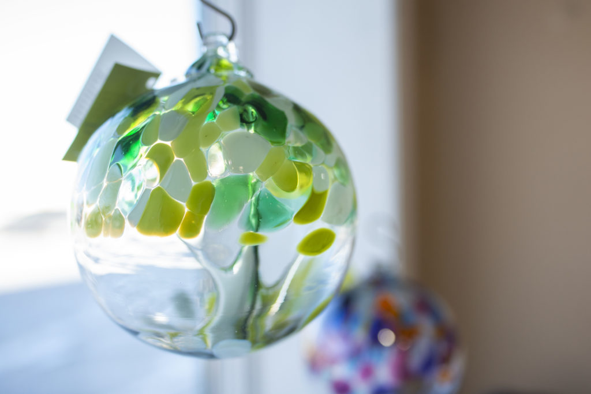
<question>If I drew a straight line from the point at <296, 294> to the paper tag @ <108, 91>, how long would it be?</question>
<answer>Roughly 0.152 metres in a straight line.</answer>
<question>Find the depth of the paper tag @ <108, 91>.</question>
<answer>Estimated at 0.395 metres.</answer>
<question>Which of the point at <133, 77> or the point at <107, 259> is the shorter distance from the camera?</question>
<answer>The point at <107, 259>, I think.</answer>
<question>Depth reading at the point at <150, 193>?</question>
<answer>The camera is 0.315 metres from the point at <150, 193>.</answer>
